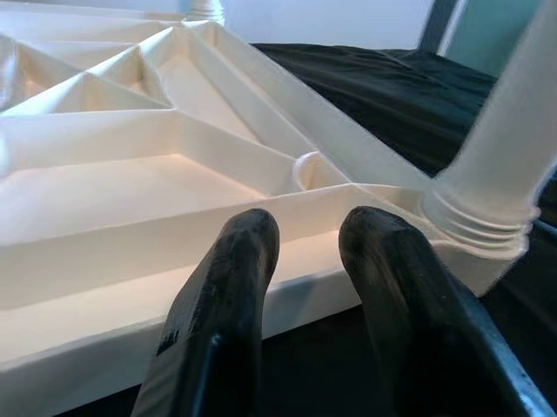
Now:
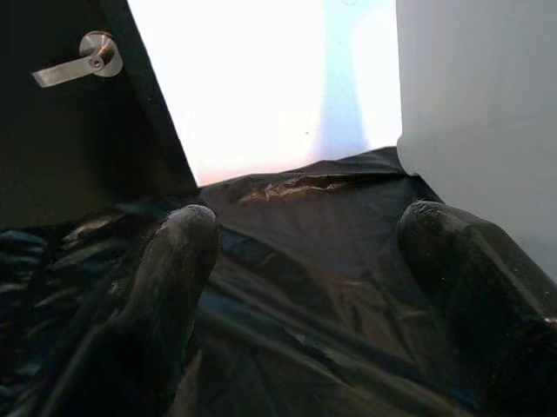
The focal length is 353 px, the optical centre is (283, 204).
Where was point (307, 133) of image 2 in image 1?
out of view
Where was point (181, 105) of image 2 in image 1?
out of view
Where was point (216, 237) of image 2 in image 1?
on the gripper
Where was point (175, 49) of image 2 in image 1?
out of view
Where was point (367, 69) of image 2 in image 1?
out of view
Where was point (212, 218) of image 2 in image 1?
on the gripper
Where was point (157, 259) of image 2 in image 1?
on the gripper
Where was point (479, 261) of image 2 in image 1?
on the gripper
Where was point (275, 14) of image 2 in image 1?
out of view
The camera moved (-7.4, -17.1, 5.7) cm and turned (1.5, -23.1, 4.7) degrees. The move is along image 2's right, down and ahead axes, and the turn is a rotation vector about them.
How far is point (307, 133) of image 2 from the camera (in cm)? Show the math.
Match in image 1: out of view, so can't triangulate
Depth ≈ 49.5 cm
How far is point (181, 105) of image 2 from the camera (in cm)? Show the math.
Match in image 1: out of view, so can't triangulate
Depth ≈ 46.5 cm
